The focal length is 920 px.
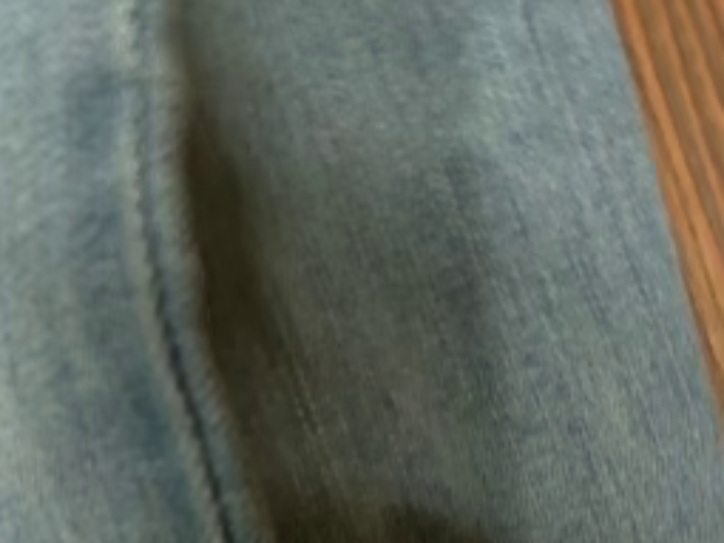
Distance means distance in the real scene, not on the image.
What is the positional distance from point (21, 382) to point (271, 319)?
3.3 centimetres

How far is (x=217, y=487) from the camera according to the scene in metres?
0.114

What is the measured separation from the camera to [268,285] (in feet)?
0.398

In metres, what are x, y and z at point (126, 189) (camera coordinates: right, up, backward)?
(-0.030, 0.010, -0.114)

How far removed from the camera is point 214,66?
0.122m

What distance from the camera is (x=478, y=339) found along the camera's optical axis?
13.0 cm

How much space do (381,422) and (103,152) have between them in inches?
2.01

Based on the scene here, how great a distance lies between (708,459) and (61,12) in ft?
0.351

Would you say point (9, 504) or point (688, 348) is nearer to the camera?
point (9, 504)

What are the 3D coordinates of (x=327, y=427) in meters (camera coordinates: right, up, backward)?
(-0.005, -0.021, -0.122)

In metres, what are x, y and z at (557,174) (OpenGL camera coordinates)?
(0.027, 0.013, -0.133)

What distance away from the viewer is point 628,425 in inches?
5.14

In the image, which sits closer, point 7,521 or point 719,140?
point 7,521

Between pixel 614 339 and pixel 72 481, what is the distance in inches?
2.99

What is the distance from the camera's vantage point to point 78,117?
11.5cm

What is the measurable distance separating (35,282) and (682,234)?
90mm

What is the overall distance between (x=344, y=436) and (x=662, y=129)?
0.063m

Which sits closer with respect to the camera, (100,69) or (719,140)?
(100,69)

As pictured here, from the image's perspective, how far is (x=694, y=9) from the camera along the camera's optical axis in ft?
0.458

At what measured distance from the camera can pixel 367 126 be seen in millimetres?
129

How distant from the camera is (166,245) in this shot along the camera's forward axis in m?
0.114
